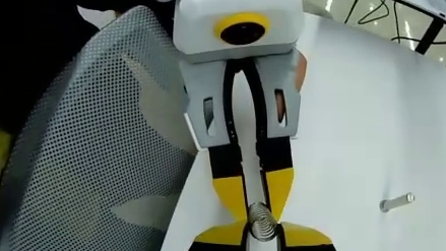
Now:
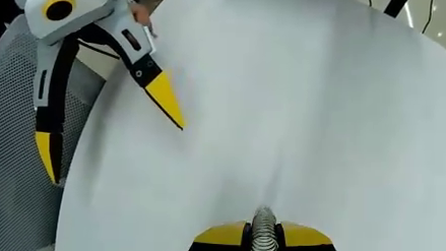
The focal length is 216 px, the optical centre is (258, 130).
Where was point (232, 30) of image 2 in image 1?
[331, 69]
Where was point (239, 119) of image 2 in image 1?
[356, 139]
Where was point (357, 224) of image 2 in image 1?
[432, 207]
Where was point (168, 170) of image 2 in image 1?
[311, 180]
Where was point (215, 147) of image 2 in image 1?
[345, 160]
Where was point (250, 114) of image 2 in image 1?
[363, 135]
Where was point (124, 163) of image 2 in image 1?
hidden
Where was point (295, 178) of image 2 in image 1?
[397, 178]
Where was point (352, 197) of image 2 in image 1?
[428, 189]
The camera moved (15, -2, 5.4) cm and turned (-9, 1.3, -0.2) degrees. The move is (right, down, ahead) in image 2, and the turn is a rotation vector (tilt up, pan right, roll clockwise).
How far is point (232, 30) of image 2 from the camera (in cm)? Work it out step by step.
In image 1: (331, 69)
Lens distortion: too large to triangulate
Depth by eye ≈ 26.4 cm
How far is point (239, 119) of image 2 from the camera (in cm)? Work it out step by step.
In image 1: (356, 139)
Lens distortion: too large to triangulate
Depth by eye ≈ 22.5 cm
